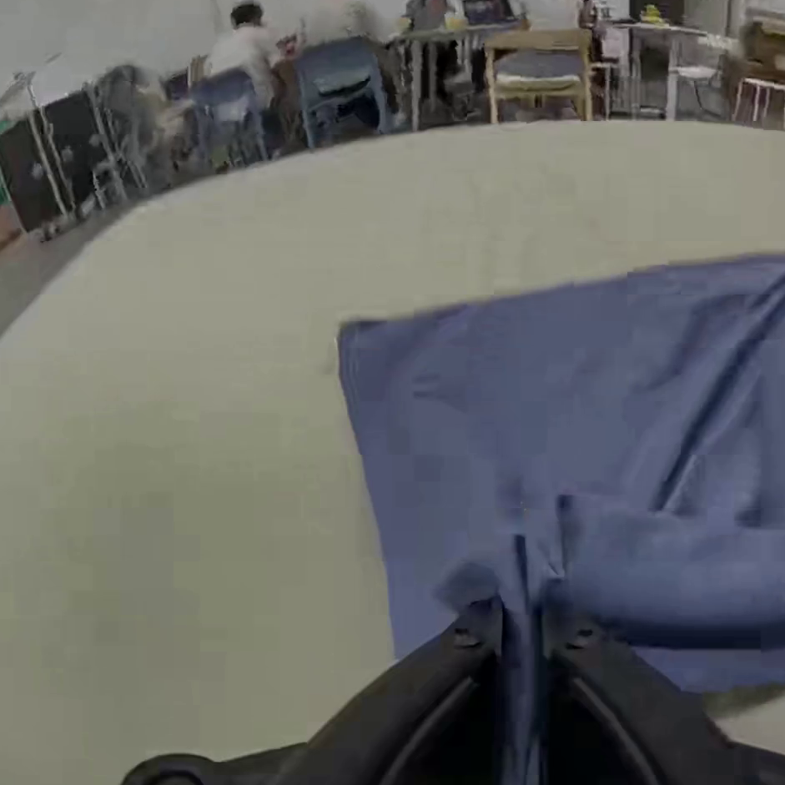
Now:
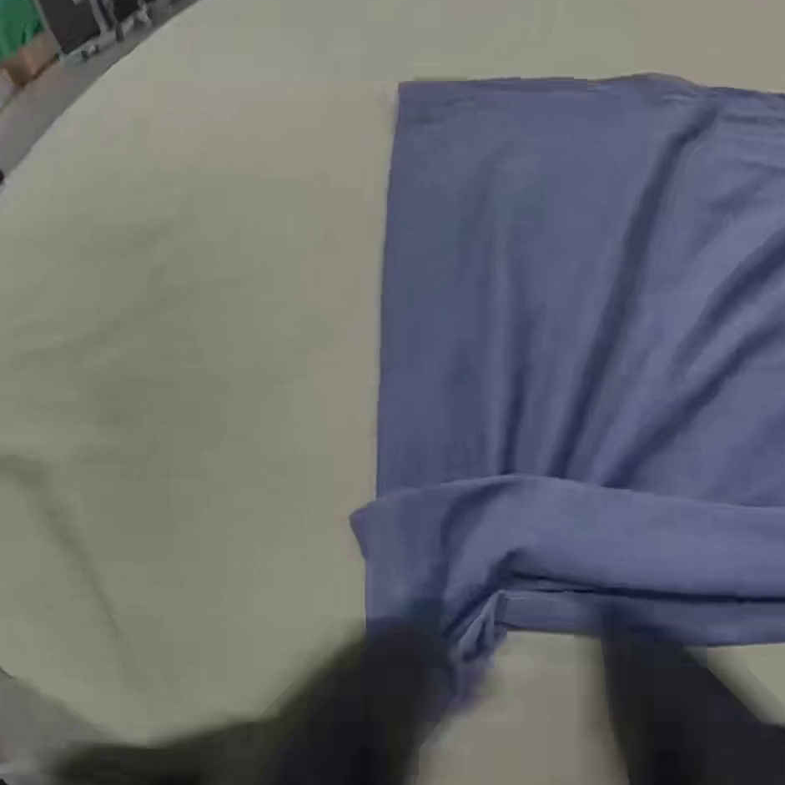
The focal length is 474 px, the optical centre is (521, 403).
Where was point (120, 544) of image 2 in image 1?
out of view
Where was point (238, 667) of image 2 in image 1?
out of view
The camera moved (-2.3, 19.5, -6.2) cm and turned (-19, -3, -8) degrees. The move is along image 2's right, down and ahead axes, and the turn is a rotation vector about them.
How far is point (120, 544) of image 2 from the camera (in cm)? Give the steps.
Same point in image 1: out of view, so can't triangulate
Depth ≈ 19.0 cm
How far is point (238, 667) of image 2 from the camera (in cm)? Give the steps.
Same point in image 1: out of view, so can't triangulate
Depth ≈ 16.6 cm
